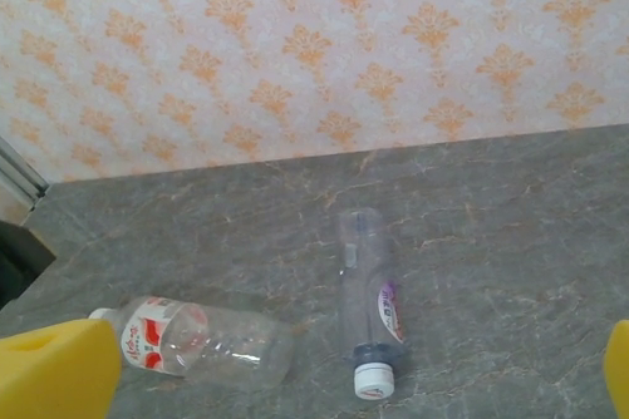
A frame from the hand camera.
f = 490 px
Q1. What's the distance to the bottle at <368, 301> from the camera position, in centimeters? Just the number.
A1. 42.9

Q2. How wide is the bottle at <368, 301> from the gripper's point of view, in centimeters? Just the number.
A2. 5.1

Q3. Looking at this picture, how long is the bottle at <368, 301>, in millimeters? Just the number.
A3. 187

